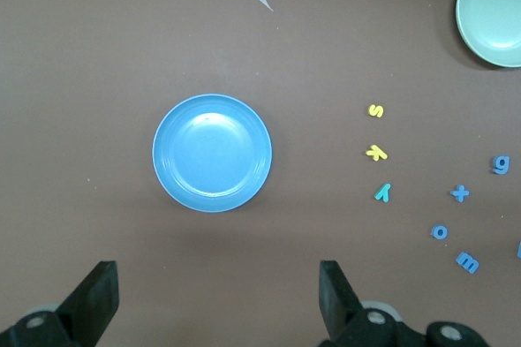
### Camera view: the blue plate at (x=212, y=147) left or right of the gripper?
Confirmed: left.

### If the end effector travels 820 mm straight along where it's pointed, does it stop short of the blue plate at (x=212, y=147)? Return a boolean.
False

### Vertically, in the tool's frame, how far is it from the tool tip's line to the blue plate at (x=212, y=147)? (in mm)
Around 10 mm up, I think.

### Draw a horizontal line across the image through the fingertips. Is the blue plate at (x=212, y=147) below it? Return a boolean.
False.

